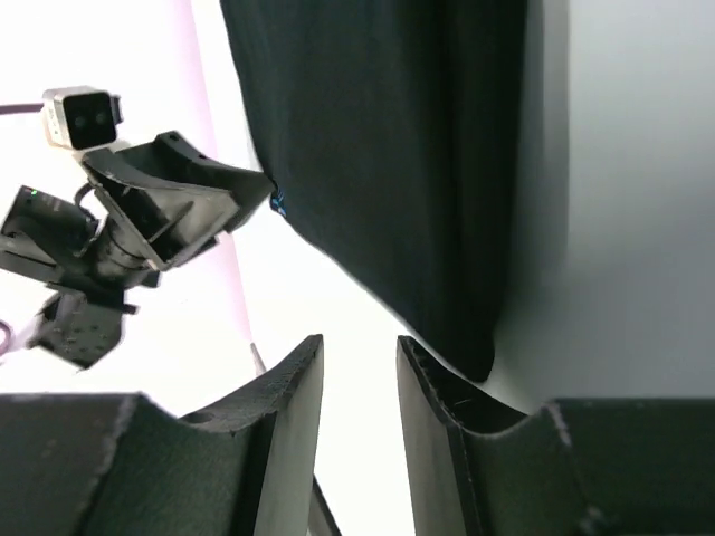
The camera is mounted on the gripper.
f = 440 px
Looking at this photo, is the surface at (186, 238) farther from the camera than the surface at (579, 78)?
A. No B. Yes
B
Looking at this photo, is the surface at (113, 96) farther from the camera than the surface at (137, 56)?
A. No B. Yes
A
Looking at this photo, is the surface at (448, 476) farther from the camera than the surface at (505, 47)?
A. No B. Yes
A
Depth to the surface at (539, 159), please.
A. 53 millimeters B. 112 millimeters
B
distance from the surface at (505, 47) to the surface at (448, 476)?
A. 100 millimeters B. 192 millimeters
A
